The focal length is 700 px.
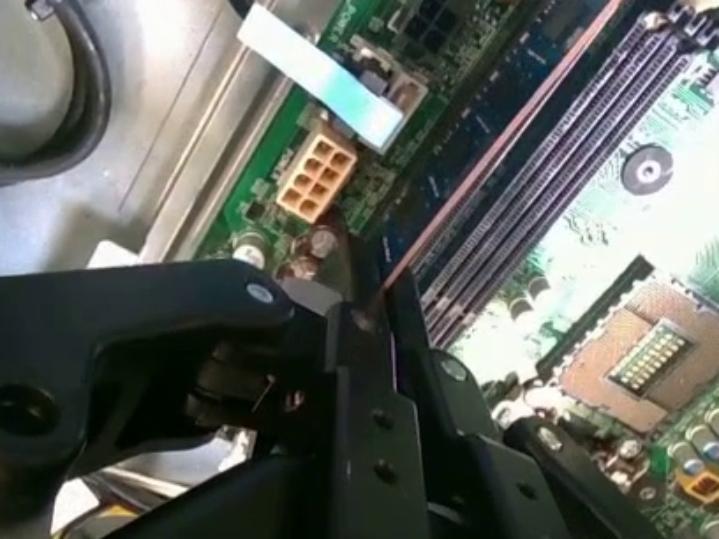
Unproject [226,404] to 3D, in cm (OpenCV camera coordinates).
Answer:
(-2.1, 2.1, 10.7)

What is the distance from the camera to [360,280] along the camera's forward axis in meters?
0.142

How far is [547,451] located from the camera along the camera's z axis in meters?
0.112

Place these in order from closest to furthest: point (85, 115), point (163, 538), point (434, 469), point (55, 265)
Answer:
point (163, 538) → point (434, 469) → point (85, 115) → point (55, 265)

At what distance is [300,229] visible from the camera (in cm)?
16.3

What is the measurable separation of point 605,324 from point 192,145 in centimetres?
11.3

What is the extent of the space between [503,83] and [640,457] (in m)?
0.123

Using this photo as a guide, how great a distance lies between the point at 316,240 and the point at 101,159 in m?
0.057

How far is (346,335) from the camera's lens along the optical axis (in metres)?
0.114

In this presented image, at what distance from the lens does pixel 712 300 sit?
0.592 ft

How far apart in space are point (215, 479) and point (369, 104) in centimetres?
7.9

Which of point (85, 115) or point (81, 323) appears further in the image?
point (85, 115)

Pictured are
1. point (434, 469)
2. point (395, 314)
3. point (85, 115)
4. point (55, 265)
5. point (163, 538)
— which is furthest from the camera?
point (55, 265)

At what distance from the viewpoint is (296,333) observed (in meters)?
0.116

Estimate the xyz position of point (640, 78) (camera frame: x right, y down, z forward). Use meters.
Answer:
(0.058, -0.039, 0.147)

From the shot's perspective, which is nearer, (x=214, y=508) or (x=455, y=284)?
(x=214, y=508)

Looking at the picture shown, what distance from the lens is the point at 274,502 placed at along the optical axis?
0.079 m

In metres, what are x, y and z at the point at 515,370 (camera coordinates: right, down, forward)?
(0.042, 0.027, 0.187)

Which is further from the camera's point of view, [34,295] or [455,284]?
[455,284]

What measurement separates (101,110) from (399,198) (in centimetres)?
7.1

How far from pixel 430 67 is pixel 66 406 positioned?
106mm

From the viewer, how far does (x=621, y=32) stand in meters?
0.143

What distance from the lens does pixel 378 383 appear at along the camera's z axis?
0.102 metres
